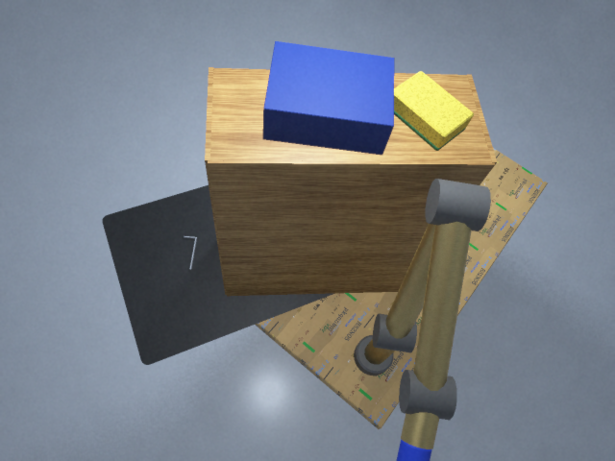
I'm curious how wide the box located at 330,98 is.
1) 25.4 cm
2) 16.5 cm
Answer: 2)
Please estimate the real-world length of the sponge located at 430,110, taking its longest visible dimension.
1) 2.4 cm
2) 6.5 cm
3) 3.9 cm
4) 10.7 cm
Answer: 4)
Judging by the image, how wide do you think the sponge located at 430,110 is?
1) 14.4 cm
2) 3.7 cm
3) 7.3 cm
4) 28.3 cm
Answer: 3)
